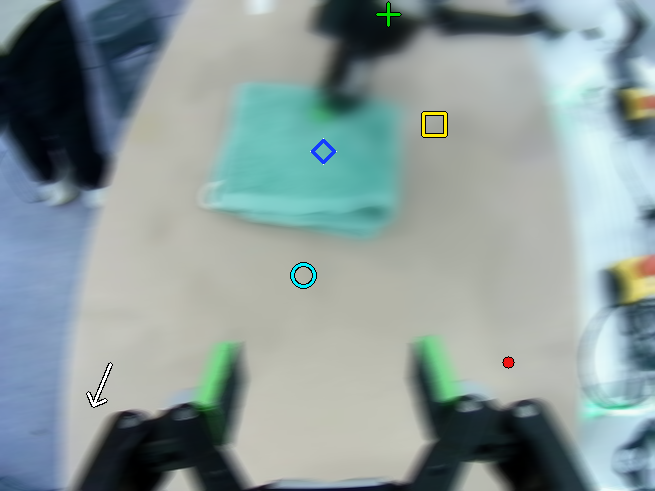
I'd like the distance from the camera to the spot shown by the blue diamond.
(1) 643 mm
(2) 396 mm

(2)

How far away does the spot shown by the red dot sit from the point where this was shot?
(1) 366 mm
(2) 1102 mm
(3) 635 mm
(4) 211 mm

(1)

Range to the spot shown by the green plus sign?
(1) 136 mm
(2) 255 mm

(2)

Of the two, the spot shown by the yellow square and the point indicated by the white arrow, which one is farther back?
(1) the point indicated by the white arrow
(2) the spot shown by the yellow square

(2)

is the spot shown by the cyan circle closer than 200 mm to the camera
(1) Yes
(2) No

(2)

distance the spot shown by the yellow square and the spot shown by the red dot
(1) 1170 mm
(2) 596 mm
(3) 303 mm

(3)

